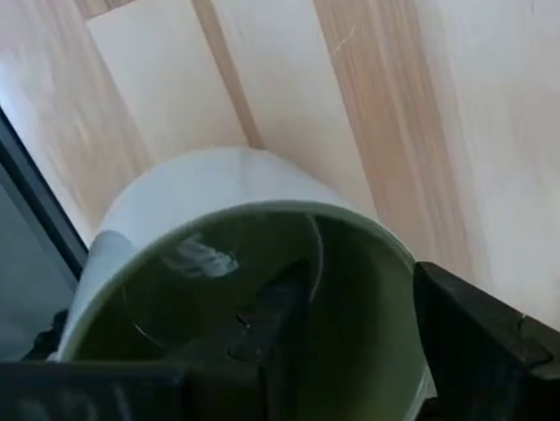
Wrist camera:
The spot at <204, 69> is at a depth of 17.1 cm.
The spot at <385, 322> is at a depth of 12.5 cm.
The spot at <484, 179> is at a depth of 16.8 cm.
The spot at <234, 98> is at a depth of 17.4 cm.
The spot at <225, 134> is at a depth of 18.0 cm.
